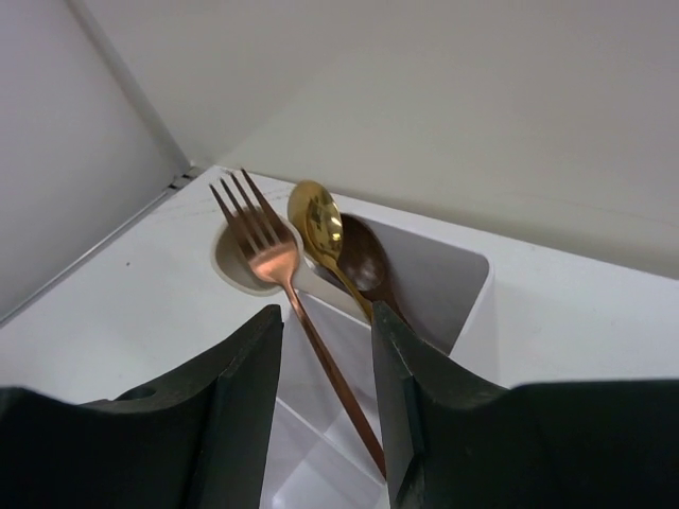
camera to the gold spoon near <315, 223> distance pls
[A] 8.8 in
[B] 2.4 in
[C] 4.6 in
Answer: A
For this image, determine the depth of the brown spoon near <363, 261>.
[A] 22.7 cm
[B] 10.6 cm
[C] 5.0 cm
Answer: A
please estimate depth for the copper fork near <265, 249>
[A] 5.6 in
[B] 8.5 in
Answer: B
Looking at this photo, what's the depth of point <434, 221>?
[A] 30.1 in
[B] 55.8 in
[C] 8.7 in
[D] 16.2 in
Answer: D
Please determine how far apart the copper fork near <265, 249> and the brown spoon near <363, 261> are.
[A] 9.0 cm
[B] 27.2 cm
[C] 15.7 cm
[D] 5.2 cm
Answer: D
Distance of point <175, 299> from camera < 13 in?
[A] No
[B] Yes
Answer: A
